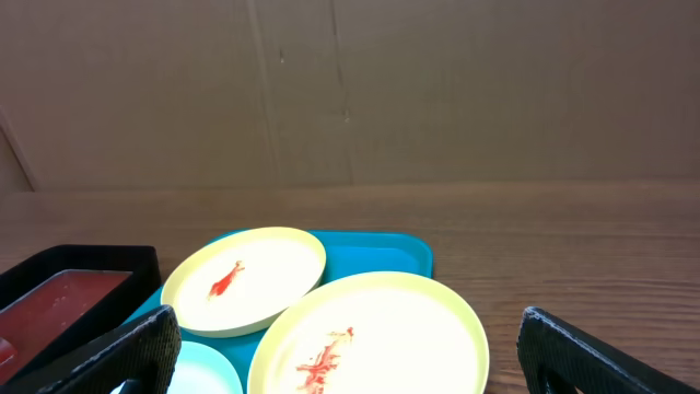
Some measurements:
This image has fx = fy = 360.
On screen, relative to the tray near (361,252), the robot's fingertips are lower.
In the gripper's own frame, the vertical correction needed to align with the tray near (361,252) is 0.17 metres down.
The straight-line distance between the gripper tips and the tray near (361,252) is 0.35 metres.
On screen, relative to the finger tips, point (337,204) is higher.
